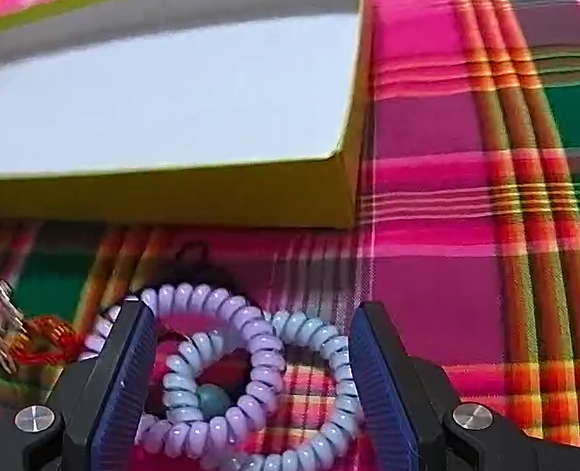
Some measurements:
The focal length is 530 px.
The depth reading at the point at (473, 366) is 139 mm.
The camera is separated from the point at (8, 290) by 192 mm.
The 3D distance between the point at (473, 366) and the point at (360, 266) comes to 48 mm.
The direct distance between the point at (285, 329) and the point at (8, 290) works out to 117 mm.
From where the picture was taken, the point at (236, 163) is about 155 mm away.
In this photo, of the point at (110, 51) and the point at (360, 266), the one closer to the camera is the point at (360, 266).
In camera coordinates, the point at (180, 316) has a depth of 148 mm.
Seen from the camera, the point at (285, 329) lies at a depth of 154 mm.
